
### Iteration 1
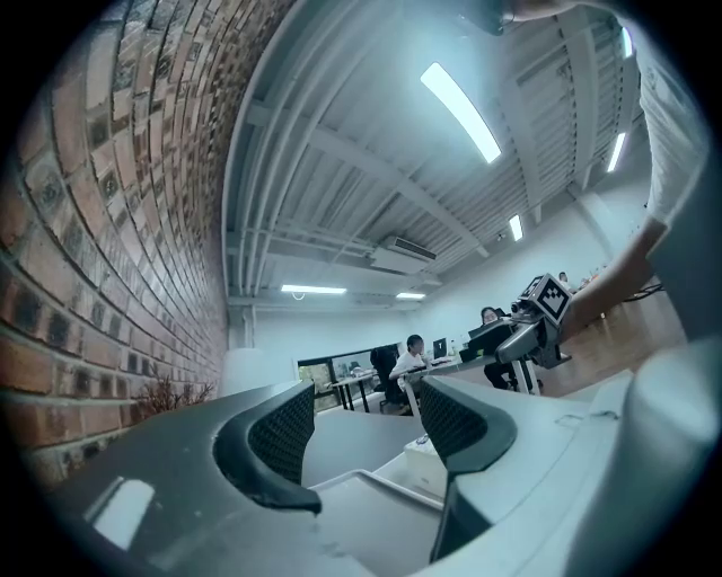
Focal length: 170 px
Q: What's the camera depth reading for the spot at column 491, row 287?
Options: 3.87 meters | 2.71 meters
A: 3.87 meters
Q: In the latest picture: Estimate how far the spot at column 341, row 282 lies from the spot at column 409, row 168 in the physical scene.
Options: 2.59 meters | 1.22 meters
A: 2.59 meters

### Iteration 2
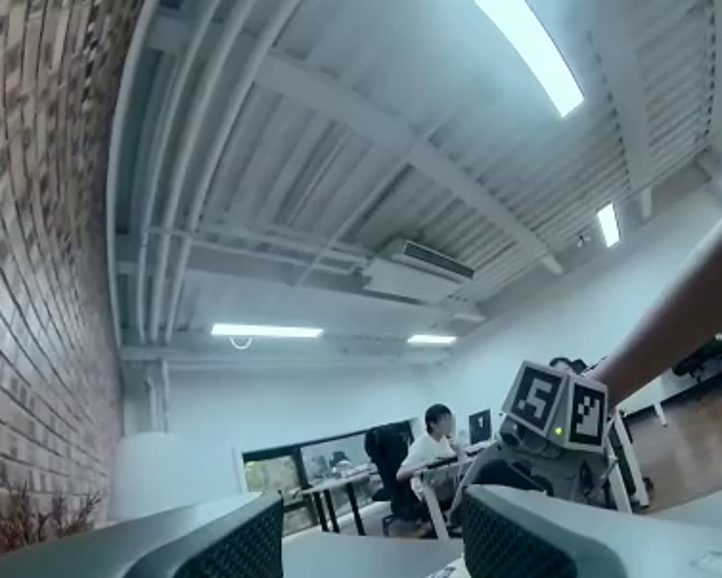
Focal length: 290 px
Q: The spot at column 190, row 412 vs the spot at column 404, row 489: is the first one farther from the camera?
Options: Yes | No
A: Yes
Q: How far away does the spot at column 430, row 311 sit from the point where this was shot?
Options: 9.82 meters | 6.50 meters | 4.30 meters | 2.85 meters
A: 4.30 meters
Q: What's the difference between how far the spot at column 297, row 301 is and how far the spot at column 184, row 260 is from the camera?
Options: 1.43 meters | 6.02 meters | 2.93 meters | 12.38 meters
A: 1.43 meters
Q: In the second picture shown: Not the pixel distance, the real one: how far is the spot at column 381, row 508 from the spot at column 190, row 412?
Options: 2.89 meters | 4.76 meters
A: 2.89 meters
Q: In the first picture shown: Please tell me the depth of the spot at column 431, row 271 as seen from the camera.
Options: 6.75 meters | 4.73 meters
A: 4.73 meters
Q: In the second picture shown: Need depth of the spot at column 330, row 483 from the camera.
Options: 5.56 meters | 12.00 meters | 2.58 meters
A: 2.58 meters
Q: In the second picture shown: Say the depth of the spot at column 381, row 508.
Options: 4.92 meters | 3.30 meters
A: 3.30 meters
